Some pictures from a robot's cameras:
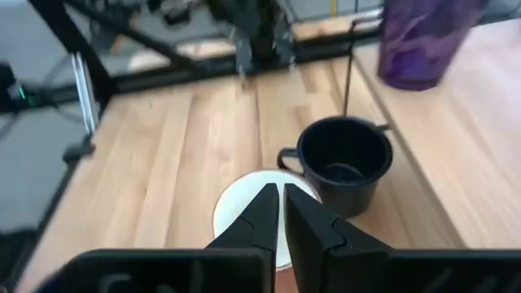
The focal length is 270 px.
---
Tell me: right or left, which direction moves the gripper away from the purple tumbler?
left
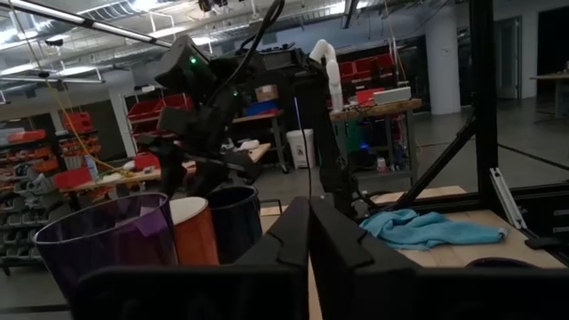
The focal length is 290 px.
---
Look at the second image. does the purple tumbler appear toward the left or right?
left
